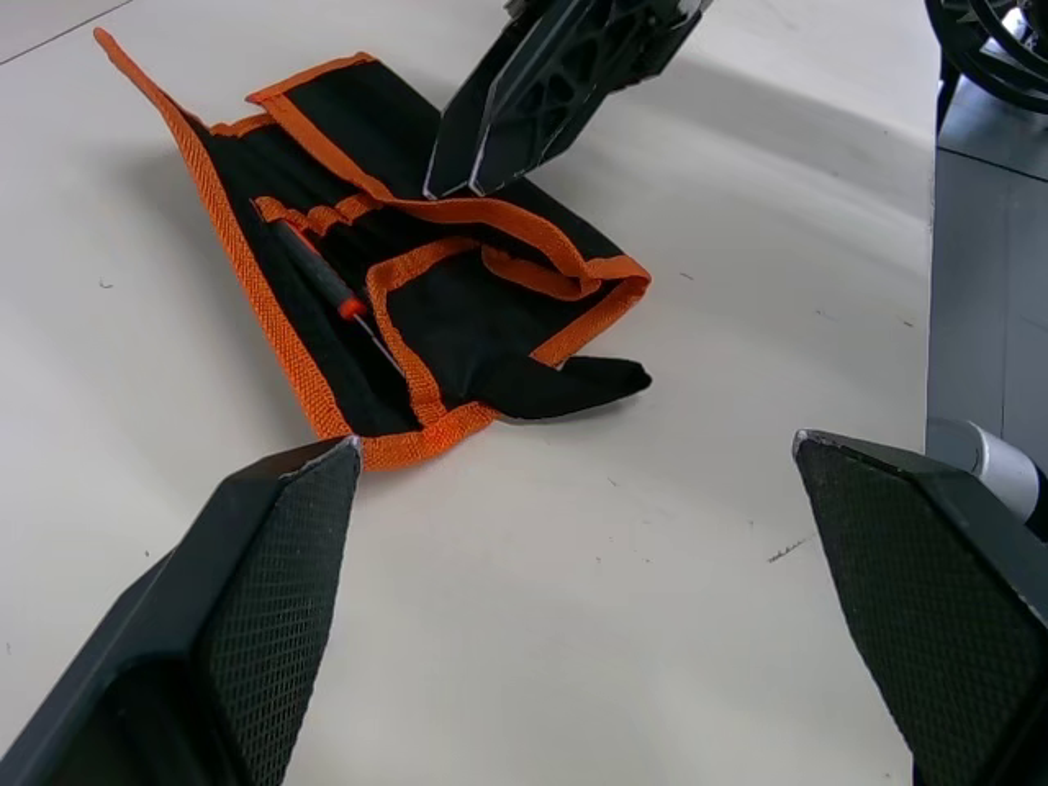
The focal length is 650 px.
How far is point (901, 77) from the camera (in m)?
0.409
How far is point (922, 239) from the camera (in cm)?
31.1
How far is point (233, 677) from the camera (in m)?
0.060
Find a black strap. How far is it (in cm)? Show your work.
Position in the image: (518, 385)
Edge pixels: (472, 387), (647, 387)
Size in pixels = 647 - 472 = 175 px
True size ~ 6.1 cm
Distance = focal length * true size / size in pixels = 650 * 6.1 / 175 = 22.7 cm
